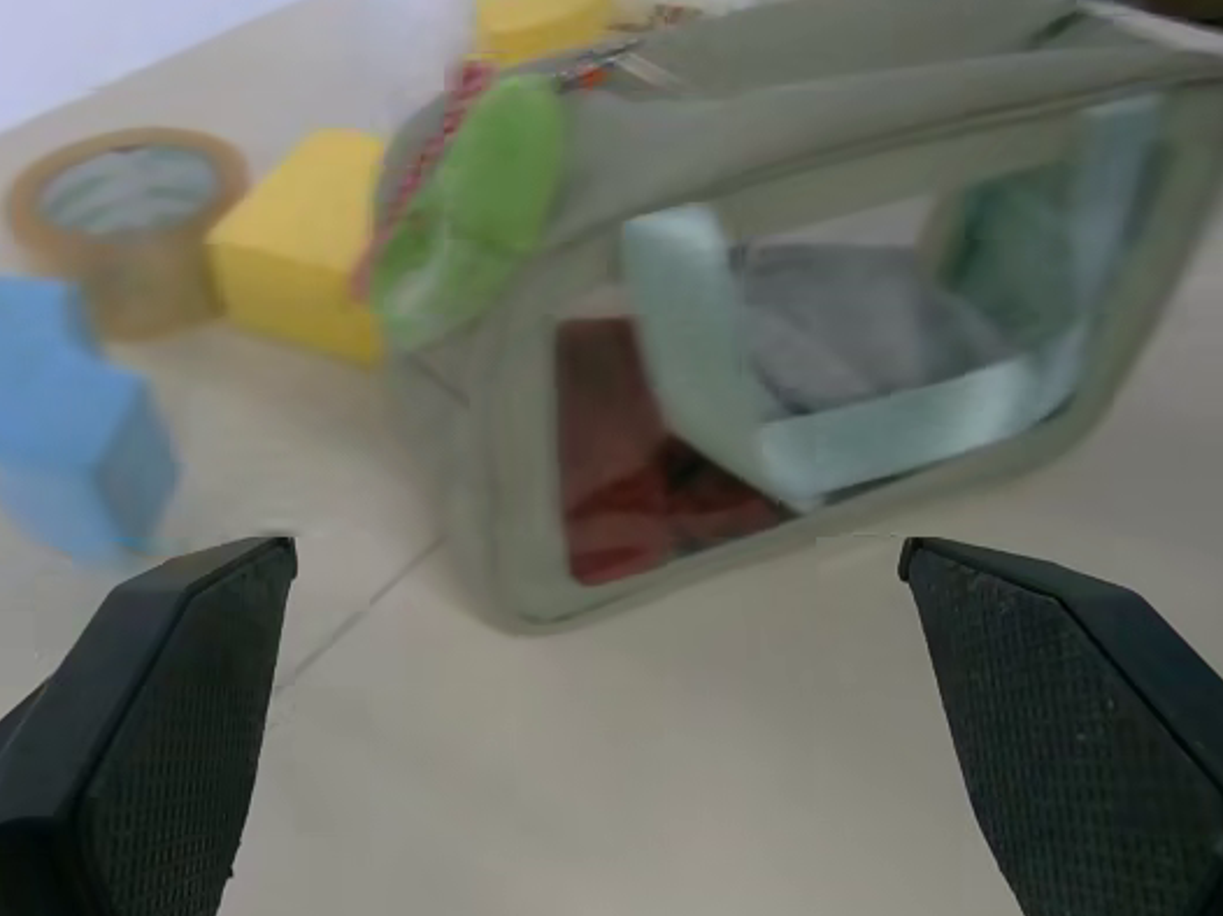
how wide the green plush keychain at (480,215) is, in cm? 2.9
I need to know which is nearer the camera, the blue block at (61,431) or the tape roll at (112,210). blue block
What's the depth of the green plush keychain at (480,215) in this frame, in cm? 20.3
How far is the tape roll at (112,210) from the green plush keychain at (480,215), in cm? 29.6
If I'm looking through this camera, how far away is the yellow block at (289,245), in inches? 14.9
